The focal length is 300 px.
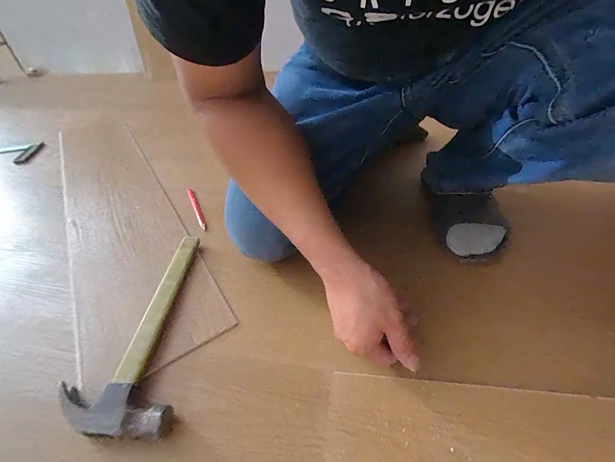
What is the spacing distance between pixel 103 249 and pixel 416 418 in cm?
54.3

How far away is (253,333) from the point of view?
15.02 inches

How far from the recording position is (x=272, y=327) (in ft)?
1.266

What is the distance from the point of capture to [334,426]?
11.77 inches

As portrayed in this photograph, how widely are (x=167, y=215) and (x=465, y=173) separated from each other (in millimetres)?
540

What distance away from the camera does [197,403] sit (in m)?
0.322

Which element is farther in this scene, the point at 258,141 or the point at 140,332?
the point at 140,332

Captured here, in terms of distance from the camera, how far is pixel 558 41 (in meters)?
0.211

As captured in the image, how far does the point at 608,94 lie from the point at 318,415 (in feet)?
1.140

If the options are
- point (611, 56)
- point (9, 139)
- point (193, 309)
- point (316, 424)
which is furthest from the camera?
point (9, 139)

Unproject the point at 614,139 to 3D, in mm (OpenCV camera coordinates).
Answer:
(199, -59, 193)

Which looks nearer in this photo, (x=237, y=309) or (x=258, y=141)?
(x=258, y=141)

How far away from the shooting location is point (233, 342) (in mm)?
374

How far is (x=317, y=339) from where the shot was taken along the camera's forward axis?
14.54 inches

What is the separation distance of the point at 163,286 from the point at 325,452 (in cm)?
29.2

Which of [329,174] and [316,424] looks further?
[329,174]

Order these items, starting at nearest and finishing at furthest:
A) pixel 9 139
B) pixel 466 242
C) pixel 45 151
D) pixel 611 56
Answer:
pixel 611 56 → pixel 466 242 → pixel 45 151 → pixel 9 139

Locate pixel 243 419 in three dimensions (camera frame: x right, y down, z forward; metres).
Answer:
(-0.067, 0.196, 0.311)

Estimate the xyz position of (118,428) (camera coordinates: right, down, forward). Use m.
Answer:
(-0.180, 0.188, 0.284)

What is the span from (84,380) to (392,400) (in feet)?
1.138

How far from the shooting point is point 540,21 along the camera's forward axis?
22.7cm

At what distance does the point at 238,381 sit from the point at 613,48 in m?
0.414
